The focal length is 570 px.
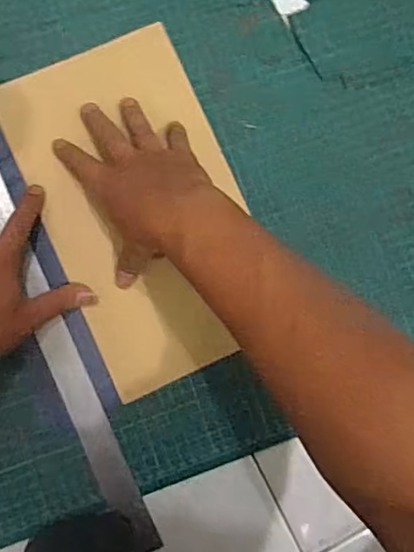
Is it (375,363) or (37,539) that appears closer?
(375,363)

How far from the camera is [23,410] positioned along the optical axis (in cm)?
49.0

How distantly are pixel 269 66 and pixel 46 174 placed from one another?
0.227 m

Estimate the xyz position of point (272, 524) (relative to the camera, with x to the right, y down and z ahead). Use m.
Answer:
(0.056, 0.216, 0.520)

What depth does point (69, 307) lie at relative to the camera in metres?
0.477

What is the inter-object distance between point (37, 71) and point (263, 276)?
304 millimetres

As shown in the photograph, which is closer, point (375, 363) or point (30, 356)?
point (375, 363)

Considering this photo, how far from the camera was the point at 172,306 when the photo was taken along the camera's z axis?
0.504 meters

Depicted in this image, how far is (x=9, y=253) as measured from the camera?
1.454ft

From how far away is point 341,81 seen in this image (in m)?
0.528

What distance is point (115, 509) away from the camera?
490mm

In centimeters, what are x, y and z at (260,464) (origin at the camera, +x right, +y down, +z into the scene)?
(4.6, 16.4, 51.6)

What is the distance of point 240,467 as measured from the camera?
20.32 inches

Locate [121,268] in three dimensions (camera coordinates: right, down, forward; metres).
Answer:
(-0.075, -0.007, 0.497)

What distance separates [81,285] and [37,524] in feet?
0.671

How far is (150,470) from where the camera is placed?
50.1 cm

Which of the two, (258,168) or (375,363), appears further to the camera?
(258,168)

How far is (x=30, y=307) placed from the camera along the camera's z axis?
1.480 ft

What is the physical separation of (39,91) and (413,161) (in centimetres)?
34.5

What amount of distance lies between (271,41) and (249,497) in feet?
1.351

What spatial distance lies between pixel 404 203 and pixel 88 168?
28.8cm
